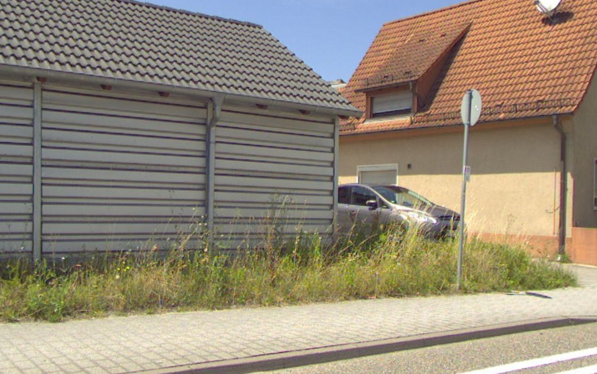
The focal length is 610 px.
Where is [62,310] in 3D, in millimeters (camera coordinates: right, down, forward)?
(-2710, 1365, 6691)

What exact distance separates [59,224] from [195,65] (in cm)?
345

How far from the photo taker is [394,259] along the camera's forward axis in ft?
31.6

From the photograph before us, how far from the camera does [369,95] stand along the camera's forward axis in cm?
2335

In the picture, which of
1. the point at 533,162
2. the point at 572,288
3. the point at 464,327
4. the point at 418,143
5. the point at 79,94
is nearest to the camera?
the point at 464,327

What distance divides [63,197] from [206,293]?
2.42 m

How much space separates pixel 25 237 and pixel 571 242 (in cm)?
1522

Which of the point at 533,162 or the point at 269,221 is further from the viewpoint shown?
the point at 533,162

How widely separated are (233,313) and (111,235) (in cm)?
241

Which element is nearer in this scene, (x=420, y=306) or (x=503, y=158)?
(x=420, y=306)

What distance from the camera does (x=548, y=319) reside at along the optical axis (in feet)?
28.9

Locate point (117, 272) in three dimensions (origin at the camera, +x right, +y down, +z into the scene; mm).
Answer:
(-2301, 1040, 7515)

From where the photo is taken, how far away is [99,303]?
7.10 meters

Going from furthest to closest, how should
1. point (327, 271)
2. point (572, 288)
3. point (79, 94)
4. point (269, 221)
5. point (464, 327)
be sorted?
point (572, 288) → point (269, 221) → point (327, 271) → point (79, 94) → point (464, 327)

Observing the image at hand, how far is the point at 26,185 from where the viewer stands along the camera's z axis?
784cm

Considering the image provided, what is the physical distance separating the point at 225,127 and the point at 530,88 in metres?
12.5

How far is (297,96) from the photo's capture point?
10.6m

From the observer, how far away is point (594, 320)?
30.0ft

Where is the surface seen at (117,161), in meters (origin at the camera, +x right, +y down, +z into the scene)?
(-2.64, -0.36, 8.70)

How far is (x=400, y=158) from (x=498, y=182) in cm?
352

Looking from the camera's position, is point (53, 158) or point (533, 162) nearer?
point (53, 158)

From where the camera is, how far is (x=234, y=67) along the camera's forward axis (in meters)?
10.6

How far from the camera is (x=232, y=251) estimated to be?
987 centimetres
